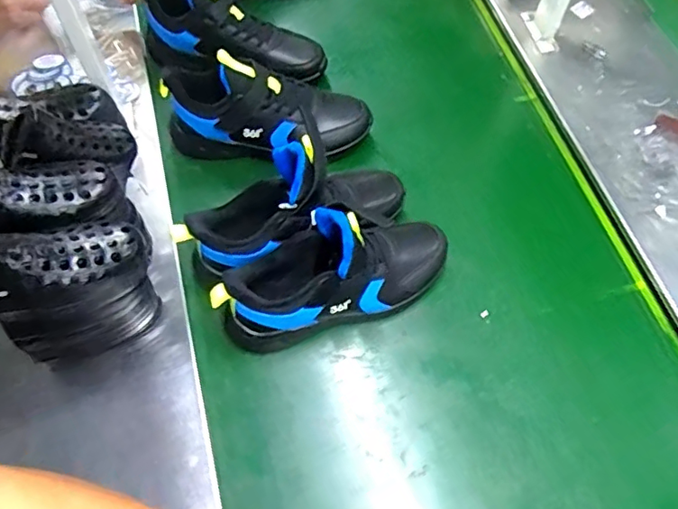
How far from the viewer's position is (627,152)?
792 millimetres

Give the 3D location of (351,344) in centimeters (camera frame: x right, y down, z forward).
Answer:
(1.4, 11.1, 68.2)

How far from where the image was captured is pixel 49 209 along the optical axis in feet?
1.79

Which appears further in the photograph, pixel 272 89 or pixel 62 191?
pixel 272 89

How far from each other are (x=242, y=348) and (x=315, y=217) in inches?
7.42

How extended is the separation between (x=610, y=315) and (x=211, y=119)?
57.1 cm

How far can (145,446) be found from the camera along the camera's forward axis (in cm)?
59.0

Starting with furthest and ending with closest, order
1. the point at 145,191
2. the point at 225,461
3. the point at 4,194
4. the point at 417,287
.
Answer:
the point at 145,191, the point at 417,287, the point at 225,461, the point at 4,194

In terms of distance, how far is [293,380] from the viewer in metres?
0.66

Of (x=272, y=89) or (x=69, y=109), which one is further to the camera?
(x=272, y=89)

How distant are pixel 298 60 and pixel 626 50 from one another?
493mm

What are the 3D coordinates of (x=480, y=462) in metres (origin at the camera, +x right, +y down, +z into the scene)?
(0.156, 0.231, 0.614)

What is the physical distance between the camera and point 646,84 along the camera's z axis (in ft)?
2.75

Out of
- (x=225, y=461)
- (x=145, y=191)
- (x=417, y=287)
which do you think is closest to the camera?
(x=225, y=461)

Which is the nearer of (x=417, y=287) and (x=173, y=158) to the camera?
(x=417, y=287)

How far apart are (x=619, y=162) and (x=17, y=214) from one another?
0.74m

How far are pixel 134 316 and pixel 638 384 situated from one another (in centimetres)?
58.0

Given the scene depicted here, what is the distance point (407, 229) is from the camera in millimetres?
711

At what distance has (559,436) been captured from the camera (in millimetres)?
626

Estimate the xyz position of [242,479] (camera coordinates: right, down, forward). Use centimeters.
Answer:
(-10.8, 24.9, 60.4)

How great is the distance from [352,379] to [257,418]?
0.393 feet

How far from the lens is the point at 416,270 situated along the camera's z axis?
678 millimetres

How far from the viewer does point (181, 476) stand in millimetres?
581
